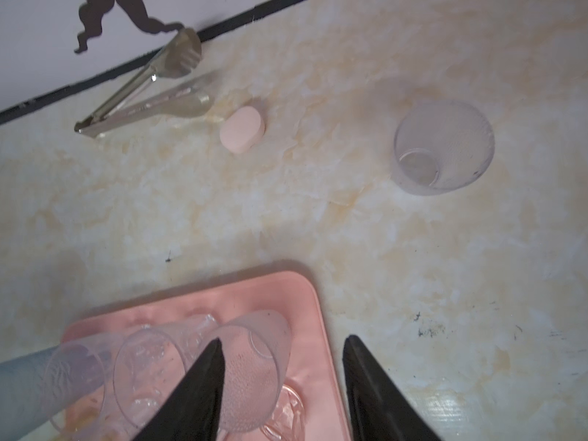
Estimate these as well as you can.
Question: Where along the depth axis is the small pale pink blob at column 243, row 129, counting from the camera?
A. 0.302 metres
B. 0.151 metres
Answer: A

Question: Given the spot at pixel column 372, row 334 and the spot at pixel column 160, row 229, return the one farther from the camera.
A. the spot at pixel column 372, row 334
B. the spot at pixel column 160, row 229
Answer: B

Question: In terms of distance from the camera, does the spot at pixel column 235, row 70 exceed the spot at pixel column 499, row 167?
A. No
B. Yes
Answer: B

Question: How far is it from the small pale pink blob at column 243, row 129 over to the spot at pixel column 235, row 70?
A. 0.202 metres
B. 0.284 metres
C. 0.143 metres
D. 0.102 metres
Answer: D

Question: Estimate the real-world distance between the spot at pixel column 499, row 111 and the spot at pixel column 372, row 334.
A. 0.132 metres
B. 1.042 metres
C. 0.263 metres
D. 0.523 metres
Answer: C

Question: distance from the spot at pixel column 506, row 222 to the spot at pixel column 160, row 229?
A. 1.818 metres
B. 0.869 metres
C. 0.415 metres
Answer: C

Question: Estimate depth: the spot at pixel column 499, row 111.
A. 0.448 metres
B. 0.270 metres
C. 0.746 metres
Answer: B

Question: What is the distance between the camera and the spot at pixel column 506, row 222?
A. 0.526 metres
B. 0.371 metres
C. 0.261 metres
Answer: C

